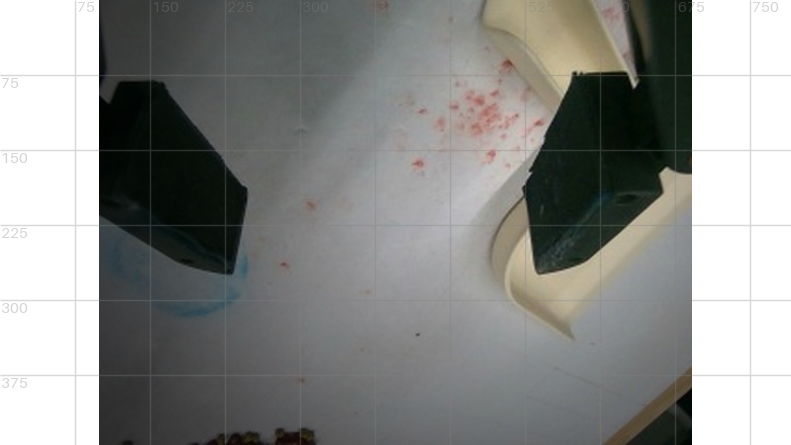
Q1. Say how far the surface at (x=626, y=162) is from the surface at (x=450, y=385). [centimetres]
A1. About 20.3 centimeters apart.

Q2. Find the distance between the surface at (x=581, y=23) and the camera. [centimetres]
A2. The surface at (x=581, y=23) sits about 14.7 centimeters away.

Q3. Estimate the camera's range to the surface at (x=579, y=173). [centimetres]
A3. I'd estimate 8.0 centimeters.

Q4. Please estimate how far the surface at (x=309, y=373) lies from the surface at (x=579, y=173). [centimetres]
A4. 16.9 centimeters or so.

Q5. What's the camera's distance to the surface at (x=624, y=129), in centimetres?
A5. Its depth is about 7.5 centimeters.

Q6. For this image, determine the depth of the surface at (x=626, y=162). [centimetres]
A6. 7.2 centimeters from the camera.

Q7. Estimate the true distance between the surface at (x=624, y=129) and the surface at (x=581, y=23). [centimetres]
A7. About 9.6 centimeters.

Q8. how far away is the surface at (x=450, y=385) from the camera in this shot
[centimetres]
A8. Depth: 24.3 centimeters.

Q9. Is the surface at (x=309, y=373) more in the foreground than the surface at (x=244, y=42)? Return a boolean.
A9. false

